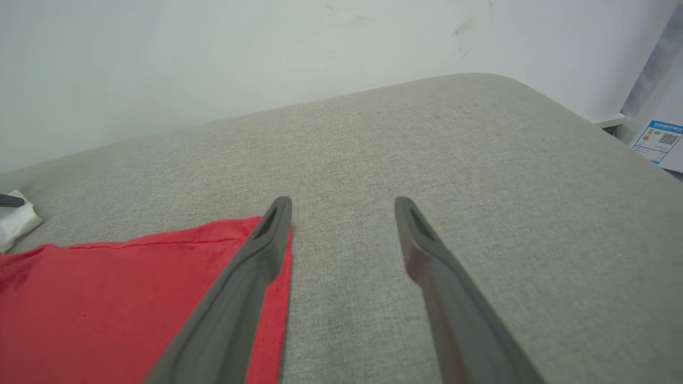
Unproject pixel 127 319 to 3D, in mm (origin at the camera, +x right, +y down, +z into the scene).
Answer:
(-132, 81, 158)

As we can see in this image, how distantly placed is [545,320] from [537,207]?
8.2 cm

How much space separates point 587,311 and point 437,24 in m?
0.51

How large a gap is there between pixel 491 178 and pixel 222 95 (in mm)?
506

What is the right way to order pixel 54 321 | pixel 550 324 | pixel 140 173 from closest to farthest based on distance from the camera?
pixel 550 324, pixel 54 321, pixel 140 173

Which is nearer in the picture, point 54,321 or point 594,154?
point 54,321

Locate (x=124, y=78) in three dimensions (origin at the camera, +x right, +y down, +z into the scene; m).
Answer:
(-0.403, -0.207, 0.474)

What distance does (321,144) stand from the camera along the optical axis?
0.898 ft

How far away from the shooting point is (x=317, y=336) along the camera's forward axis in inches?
5.59

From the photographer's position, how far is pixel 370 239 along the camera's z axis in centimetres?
18.0

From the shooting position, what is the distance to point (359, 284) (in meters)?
0.16

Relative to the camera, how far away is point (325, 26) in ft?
1.52

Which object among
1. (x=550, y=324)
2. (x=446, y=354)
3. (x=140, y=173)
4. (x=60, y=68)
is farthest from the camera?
(x=60, y=68)

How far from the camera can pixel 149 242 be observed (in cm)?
19.9

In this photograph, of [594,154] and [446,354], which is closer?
[446,354]

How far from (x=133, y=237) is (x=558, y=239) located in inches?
12.33

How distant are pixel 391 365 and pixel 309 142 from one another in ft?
0.70

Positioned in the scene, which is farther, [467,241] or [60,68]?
[60,68]

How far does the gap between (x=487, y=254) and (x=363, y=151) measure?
13.9cm

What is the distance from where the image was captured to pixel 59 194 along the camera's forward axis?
281mm

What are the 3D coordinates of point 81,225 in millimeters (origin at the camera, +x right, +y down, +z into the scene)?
(-238, 33, 232)

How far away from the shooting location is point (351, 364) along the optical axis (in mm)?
132

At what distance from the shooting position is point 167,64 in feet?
1.54
